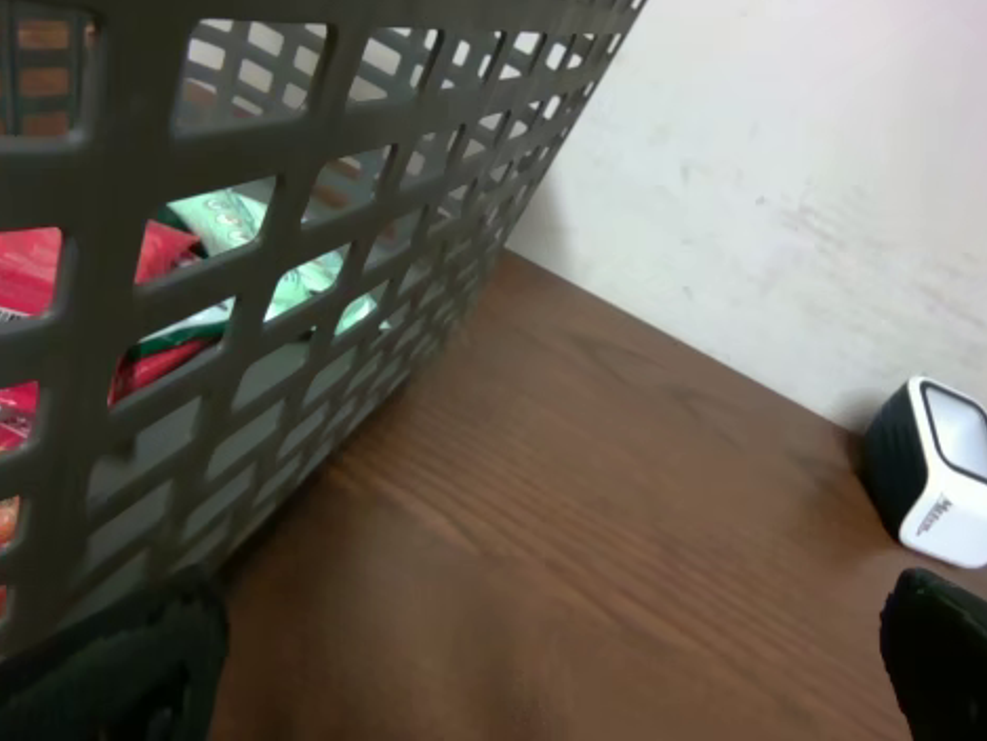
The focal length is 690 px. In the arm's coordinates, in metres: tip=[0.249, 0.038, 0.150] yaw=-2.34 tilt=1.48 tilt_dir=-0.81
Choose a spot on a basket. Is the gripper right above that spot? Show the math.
Basket: pixel (127, 99)
Spot straight below the gripper: below the image
Gap right in the image ≈ -0.067 m
Gap up in the image ≈ 0.009 m
Image right, in the arm's axes = (cos(yaw), sin(yaw)) = (cos(-2.34), sin(-2.34)) = (-0.696, -0.718)
Image up, in the arm's axes = (-sin(yaw), cos(yaw)) = (0.718, -0.696)
Move = gap right × image right + gap up × image up = -0.067 × (-0.696, -0.718) + 0.009 × (0.718, -0.696) = (0.053, 0.042) m
Goal = tip + move = (0.249, 0.038) + (0.053, 0.042) = (0.302, 0.080) m
Length of the move = √(0.053² + 0.042²) = 0.068 m
Lined up (within 0.02 m)? 0.068 ≥ 0.02, so no
